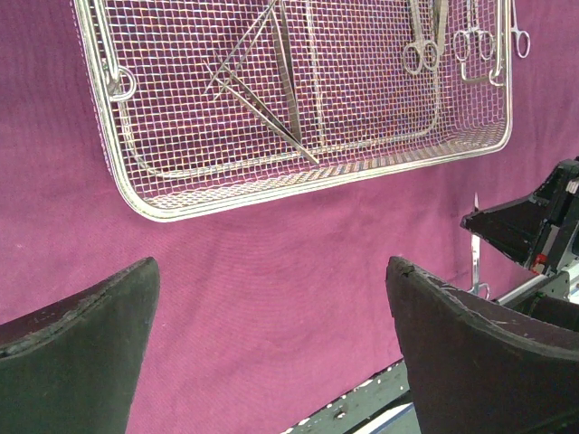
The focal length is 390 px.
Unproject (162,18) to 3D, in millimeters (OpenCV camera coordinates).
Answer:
(-84, -131, 253)

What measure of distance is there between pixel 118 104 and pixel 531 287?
56.6cm

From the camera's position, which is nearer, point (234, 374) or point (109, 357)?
point (109, 357)

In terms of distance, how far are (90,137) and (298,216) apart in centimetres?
16.9

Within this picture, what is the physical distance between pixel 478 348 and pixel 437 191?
1.186 feet

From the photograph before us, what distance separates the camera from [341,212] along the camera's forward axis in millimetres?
354

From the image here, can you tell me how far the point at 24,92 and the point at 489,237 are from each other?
1.327 ft

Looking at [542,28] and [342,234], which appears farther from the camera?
[542,28]

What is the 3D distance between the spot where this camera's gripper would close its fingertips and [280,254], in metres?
0.175

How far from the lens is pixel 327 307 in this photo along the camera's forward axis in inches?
14.10

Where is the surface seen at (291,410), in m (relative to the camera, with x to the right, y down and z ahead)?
(0.002, 0.175, 0.349)

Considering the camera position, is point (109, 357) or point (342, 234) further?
point (342, 234)

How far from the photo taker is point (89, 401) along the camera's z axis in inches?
3.60

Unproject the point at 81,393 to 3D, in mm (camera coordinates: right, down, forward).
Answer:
(-49, 41, 88)

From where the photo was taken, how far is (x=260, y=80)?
0.966 ft

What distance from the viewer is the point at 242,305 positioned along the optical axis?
311 mm

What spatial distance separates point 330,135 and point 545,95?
36.2 centimetres

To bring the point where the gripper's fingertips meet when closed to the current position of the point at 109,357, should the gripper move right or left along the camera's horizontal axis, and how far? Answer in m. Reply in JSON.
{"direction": "left", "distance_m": 0.042}

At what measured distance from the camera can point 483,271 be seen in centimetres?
48.4

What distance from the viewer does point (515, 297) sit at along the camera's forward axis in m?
0.529

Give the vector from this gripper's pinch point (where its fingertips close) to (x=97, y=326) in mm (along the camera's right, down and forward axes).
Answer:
(-42, 9, -53)

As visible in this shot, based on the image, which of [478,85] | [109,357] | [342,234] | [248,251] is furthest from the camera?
[478,85]

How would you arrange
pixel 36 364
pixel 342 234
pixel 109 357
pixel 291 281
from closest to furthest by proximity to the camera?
1. pixel 36 364
2. pixel 109 357
3. pixel 291 281
4. pixel 342 234

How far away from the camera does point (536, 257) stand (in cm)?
34.5

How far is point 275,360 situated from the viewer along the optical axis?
0.333m

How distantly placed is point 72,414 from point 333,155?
28.6cm

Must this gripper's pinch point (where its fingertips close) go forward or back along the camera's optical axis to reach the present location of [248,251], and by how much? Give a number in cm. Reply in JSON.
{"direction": "forward", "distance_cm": 15.9}
